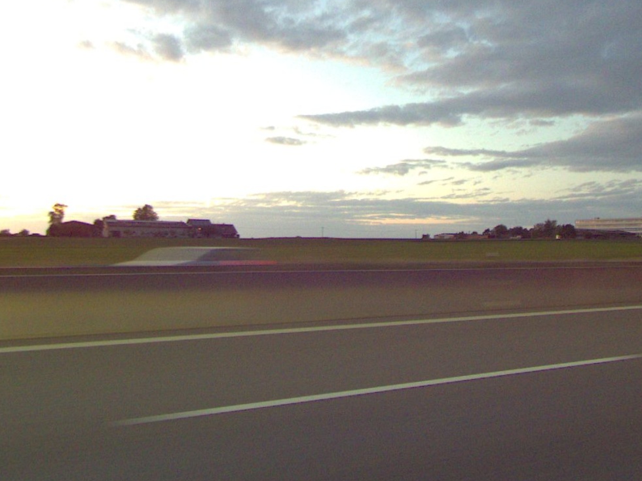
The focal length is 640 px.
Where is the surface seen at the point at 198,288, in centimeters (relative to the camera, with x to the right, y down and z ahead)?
(-192, 72, 1001)

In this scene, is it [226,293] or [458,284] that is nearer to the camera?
[226,293]

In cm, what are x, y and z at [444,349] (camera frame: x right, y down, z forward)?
(162, 137, 857)

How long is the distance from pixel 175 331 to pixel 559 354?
5299mm

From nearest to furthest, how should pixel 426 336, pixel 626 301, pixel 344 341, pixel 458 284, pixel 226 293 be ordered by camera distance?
pixel 344 341 < pixel 426 336 < pixel 226 293 < pixel 458 284 < pixel 626 301

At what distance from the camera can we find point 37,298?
8.69 meters

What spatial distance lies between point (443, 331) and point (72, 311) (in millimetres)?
5497

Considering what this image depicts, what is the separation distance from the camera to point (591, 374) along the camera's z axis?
7.20 metres

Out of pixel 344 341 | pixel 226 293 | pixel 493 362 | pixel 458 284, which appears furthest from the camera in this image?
pixel 458 284

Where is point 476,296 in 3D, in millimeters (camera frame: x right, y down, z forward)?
(3129, 1094, 13128)

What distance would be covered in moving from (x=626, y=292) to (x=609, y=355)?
8.04 meters

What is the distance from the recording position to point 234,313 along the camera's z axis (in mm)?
10154

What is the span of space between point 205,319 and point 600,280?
9957 millimetres

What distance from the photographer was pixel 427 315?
11933 millimetres

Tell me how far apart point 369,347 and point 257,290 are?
2.63m

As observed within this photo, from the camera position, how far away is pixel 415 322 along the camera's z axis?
35.9 ft

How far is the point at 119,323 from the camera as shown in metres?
9.16

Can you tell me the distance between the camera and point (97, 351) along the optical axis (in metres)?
7.86

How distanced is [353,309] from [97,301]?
14.5 ft

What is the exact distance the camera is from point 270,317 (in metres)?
10.5

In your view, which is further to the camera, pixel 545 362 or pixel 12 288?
pixel 12 288

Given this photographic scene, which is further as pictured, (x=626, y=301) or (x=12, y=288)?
(x=626, y=301)

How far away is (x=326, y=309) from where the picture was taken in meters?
11.1
